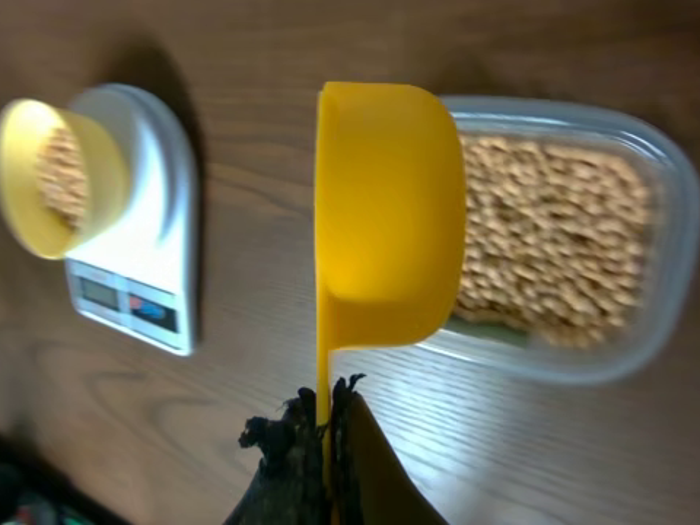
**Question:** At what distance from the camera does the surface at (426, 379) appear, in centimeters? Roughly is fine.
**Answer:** Roughly 33cm from the viewpoint.

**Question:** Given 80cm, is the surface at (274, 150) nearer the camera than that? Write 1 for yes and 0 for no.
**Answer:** 1

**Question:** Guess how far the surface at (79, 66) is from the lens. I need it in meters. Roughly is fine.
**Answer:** Roughly 0.41m.

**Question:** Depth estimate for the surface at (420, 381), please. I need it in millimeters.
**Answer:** Somewhere near 327mm.

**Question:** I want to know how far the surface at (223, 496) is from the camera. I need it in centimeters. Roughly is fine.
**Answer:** I'd estimate 44cm.

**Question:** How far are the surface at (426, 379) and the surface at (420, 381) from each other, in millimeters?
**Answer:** Around 4mm.

